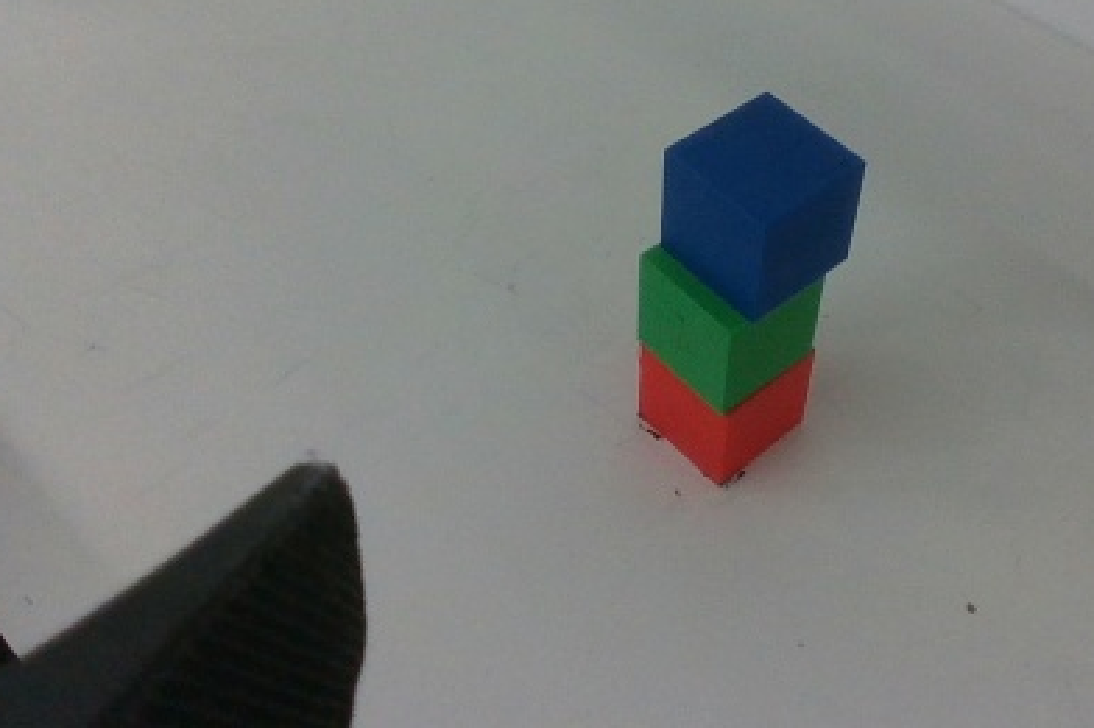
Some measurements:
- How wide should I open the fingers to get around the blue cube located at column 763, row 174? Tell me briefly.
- That'd be about 69 mm.
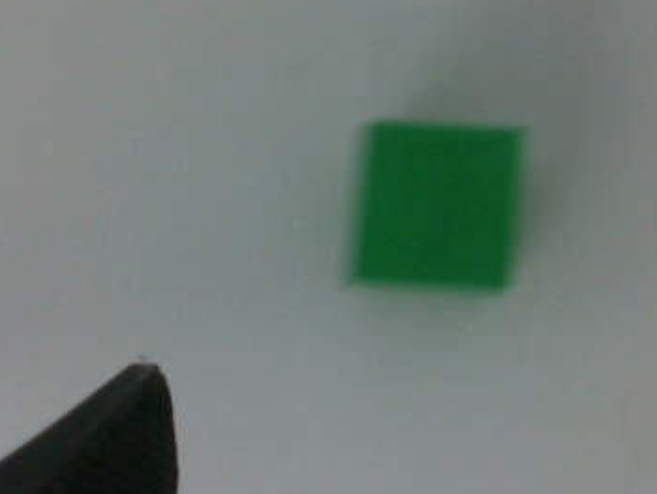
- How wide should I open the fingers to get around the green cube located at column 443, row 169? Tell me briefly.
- That'd be about 47 mm.
